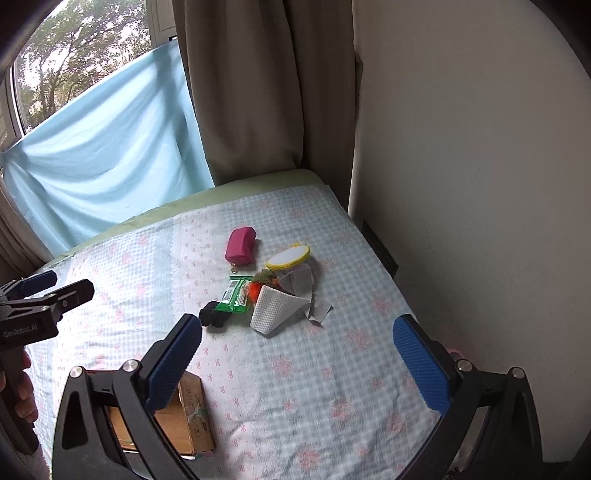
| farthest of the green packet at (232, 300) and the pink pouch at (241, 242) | pink pouch |
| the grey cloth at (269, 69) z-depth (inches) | 20.5 |
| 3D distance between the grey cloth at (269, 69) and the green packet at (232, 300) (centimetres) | 66.9 |
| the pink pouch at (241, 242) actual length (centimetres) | 10.5 |
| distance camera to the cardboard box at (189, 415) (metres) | 0.280 |
